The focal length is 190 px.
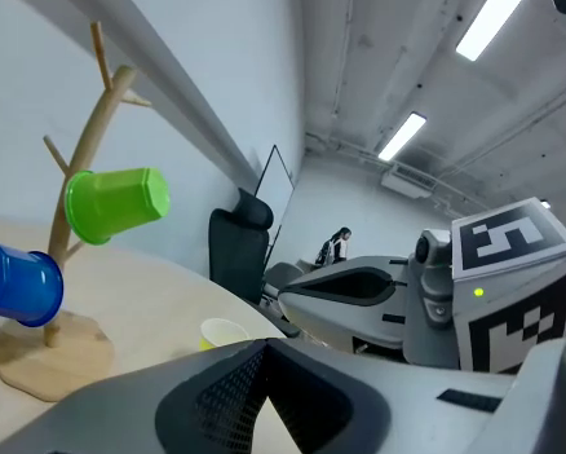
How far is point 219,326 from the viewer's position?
0.862 feet

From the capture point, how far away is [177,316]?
34.6cm

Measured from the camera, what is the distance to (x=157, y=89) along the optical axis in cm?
67.7

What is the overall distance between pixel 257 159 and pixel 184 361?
186.0cm

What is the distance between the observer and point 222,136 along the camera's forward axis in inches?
47.84

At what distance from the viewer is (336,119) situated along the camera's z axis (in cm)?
313.4

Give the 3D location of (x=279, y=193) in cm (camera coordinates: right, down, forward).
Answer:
(-3.6, -39.1, 224.7)

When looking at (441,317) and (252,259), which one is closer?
(441,317)

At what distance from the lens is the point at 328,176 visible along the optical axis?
13.887 feet

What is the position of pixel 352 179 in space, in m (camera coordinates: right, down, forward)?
(1.535, -1.066, 4.211)

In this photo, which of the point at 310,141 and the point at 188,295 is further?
the point at 310,141

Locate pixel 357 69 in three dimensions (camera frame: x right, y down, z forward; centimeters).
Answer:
(97.6, -201.7, 207.8)

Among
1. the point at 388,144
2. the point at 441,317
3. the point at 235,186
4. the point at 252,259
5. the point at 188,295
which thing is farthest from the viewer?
the point at 388,144

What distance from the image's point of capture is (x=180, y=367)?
0.064 meters

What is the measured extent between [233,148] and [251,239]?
74.9cm

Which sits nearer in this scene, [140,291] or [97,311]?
[97,311]

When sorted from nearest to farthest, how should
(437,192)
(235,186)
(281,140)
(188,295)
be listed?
1. (188,295)
2. (235,186)
3. (281,140)
4. (437,192)

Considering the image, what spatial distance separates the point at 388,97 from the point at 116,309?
3368 millimetres

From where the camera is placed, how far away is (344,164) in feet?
13.973

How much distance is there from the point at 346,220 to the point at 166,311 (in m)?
4.082

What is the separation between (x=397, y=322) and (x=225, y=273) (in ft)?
2.809

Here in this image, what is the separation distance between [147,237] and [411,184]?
4356mm

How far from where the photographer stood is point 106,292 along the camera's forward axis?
28.7 cm
